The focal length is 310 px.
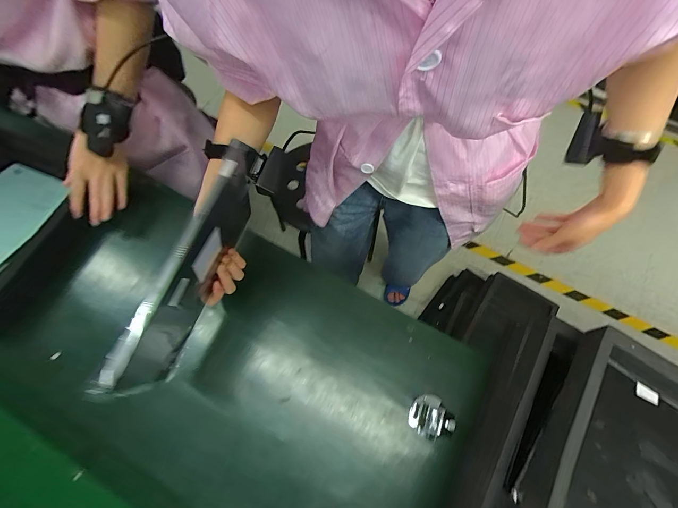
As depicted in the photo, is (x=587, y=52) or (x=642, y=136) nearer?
(x=587, y=52)

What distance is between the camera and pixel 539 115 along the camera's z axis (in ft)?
0.824

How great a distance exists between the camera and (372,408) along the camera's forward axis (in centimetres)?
43.9

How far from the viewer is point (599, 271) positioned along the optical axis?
4.221 ft

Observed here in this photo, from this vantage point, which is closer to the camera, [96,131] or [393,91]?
[393,91]

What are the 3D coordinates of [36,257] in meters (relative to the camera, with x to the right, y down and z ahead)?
(-0.473, 0.006, 0.482)

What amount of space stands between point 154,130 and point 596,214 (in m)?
0.720

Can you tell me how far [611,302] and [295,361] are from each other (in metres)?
1.384

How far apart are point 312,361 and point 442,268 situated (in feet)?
2.916

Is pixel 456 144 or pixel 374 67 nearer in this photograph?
pixel 374 67

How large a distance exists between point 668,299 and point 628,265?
187 millimetres

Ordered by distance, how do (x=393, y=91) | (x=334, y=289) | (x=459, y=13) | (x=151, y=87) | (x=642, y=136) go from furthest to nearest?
(x=334, y=289) → (x=151, y=87) → (x=642, y=136) → (x=393, y=91) → (x=459, y=13)

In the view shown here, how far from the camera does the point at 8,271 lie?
1.542 feet

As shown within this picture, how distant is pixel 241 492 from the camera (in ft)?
1.289

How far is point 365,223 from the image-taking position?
2.252 feet

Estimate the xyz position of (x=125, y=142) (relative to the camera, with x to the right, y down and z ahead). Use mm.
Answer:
(-346, -181, 499)

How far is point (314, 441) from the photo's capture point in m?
0.420

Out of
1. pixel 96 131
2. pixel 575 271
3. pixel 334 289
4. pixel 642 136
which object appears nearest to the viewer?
pixel 642 136

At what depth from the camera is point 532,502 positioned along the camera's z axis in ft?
0.890

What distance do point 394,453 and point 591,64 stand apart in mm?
464

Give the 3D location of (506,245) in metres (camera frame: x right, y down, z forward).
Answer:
(0.702, -0.037, 1.293)

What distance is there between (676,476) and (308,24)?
1.645ft

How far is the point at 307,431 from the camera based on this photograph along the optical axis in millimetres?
426
